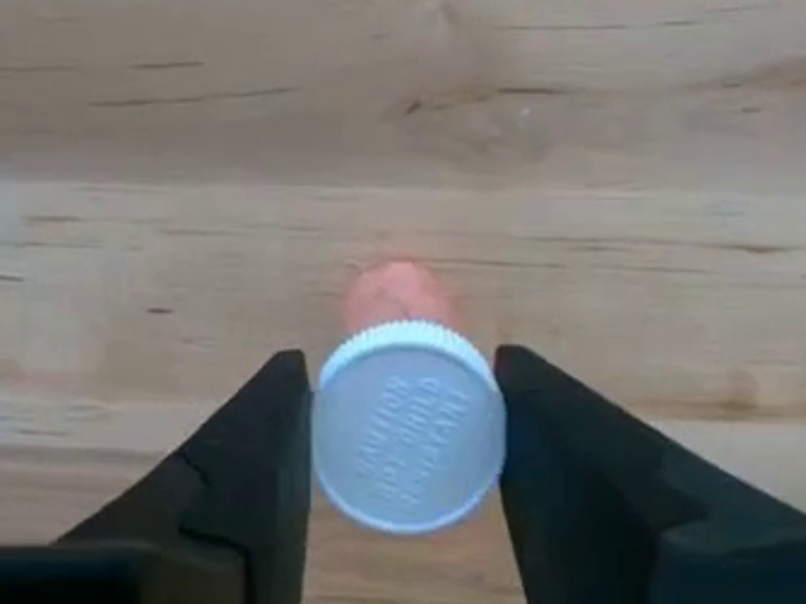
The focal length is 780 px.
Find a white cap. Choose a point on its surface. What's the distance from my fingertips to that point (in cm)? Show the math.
Where the fingertips would meet: pixel (405, 381), depth ≈ 10.9 cm
White cap: pixel (407, 431), depth ≈ 9.3 cm
Forward = object depth - fingertip depth = 9.3 - 10.9 = -1.6 cm
Right of the fingertips ≈ -0.1 cm
Down from the fingertips ≈ 0.3 cm
Straight-line distance = sqrt(forward^2 + right^2 + down^2) = sqrt((-1.6)^2 + (-0.1)^2 + 0.3^2) = 1.6 cm
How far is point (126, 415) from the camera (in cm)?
17.2
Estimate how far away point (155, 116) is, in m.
0.160
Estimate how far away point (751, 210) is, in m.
0.153
